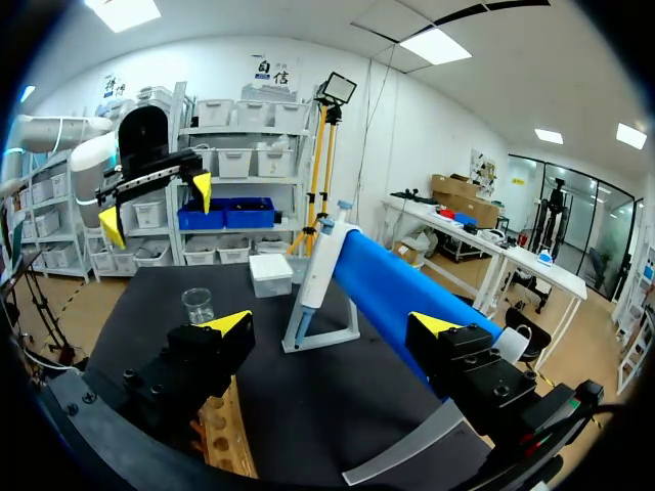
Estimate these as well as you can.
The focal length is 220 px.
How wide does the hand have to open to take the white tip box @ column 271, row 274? My estimate is 11.0 cm.
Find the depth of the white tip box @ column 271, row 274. Estimated at 53.3 cm.
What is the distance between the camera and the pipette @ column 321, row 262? Close to 26.5 cm.
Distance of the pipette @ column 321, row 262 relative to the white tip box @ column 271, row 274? I get 30.9 cm.
